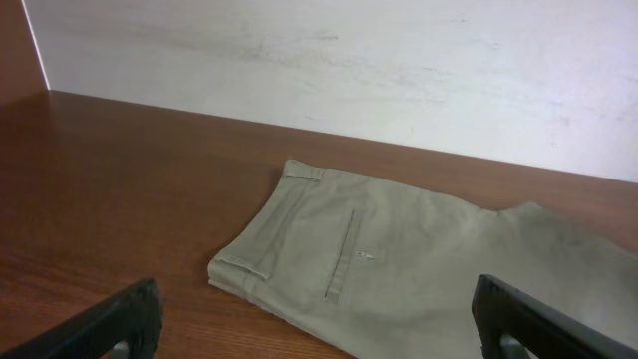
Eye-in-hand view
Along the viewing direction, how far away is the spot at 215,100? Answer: approx. 62.0 centimetres
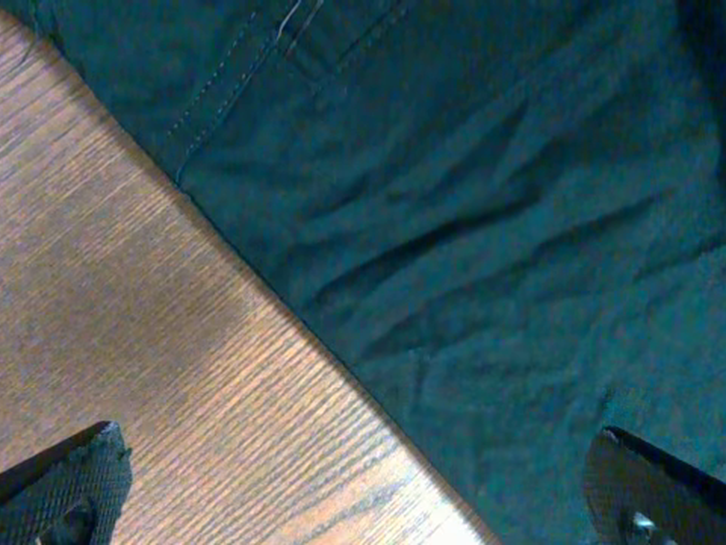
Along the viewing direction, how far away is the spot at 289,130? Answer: approx. 19.0 centimetres
